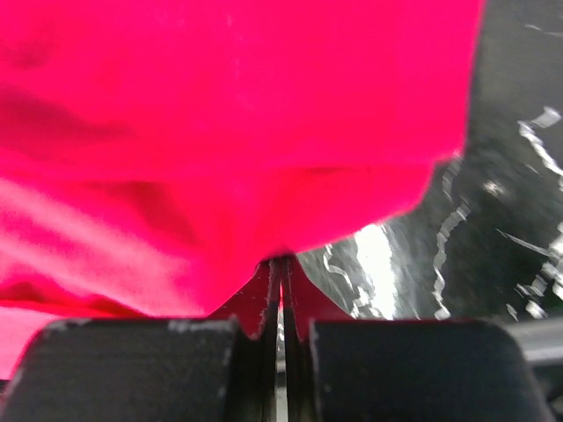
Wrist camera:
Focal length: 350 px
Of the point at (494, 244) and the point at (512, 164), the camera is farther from the point at (494, 244).
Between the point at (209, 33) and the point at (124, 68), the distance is 3.1 cm.
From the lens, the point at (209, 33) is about 10.4 cm away.
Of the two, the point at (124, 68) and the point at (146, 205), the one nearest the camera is the point at (124, 68).
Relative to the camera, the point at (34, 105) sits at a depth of 11.6 cm.
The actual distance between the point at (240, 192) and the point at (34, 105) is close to 7.6 cm.
